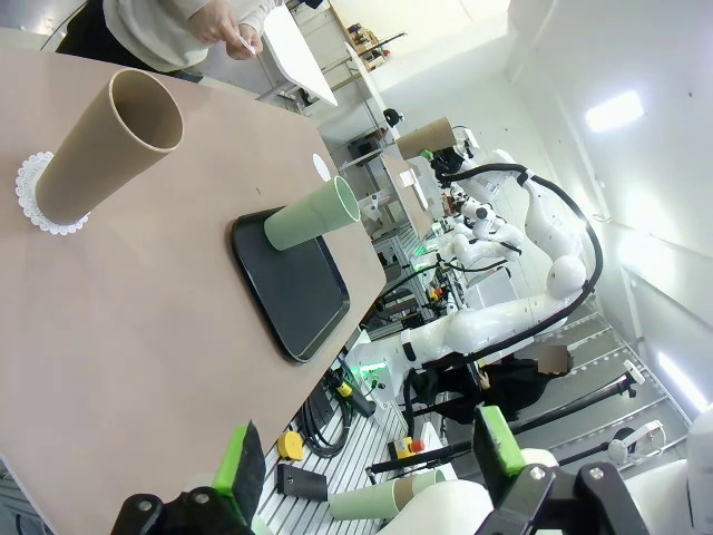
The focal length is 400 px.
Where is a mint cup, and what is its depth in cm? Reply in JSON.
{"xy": [330, 208], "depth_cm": 64.6}
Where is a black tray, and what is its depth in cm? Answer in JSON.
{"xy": [298, 287], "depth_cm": 74.2}
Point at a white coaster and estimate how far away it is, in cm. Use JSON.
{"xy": [33, 166], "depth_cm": 30.8}
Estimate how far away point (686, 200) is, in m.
2.22
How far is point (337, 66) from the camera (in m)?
3.64
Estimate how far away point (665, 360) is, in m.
3.14
